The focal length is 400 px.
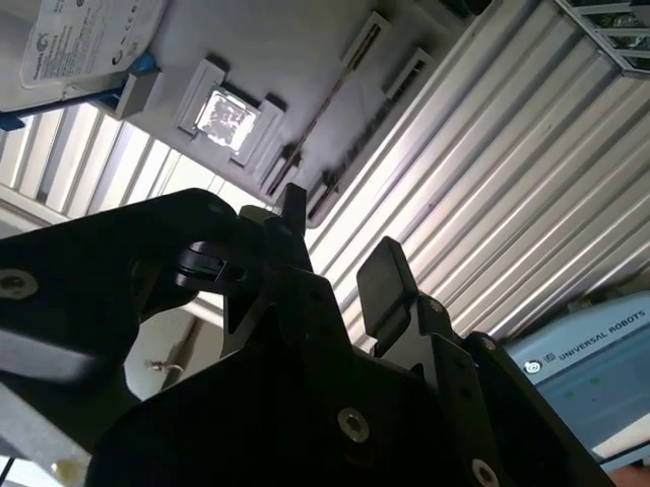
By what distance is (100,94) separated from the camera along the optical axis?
0.243 metres

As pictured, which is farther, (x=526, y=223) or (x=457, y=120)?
(x=526, y=223)

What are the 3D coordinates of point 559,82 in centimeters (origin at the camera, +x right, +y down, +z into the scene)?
(16.9, -11.5, 28.5)

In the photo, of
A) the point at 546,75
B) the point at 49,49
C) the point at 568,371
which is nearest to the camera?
the point at 49,49

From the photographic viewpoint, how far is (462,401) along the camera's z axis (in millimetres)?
78

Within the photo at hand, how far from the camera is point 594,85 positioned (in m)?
0.286

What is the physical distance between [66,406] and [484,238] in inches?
13.38

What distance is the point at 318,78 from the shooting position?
0.278 metres

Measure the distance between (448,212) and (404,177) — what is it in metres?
0.051

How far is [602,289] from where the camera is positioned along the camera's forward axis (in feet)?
1.222

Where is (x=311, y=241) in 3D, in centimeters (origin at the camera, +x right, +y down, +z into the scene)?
(-1.1, -0.1, 35.2)

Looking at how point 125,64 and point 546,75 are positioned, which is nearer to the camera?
point 125,64

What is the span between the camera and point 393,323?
0.400ft

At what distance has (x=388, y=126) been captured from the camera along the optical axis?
29.5 centimetres

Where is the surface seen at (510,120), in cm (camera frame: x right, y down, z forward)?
(13.9, -9.2, 29.9)

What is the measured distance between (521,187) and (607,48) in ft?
0.353

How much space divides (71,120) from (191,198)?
267mm

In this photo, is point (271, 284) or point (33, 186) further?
point (33, 186)

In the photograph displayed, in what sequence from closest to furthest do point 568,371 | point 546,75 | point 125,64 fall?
point 125,64 < point 546,75 < point 568,371

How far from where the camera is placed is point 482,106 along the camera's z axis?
0.294 meters

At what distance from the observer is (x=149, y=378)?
532 millimetres
